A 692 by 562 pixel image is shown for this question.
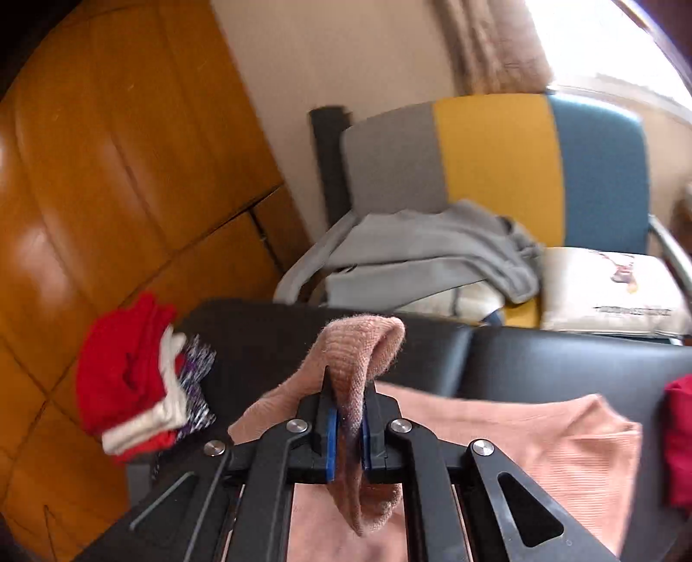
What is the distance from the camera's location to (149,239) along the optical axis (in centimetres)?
78.4

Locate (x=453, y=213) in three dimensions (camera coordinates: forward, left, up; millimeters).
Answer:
(717, -321, 267)

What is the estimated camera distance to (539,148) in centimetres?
50.9

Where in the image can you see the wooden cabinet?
(108, 182)

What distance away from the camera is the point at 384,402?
95 millimetres

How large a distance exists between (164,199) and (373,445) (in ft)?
3.653

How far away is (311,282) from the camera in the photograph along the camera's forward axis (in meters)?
0.820

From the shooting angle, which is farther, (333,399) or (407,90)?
(407,90)

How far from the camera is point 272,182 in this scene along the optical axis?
1.244m

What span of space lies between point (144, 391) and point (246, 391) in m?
0.195

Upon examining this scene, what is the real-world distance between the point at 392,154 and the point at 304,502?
36.55 inches

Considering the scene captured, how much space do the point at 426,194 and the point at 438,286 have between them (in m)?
0.350

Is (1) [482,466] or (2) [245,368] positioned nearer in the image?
(1) [482,466]

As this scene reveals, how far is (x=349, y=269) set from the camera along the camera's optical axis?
772mm

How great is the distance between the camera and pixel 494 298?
0.584 meters

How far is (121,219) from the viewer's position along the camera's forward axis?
676 millimetres

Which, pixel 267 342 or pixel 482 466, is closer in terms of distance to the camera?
pixel 482 466

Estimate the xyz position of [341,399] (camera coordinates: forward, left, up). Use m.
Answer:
(0.096, 0.001, -0.036)
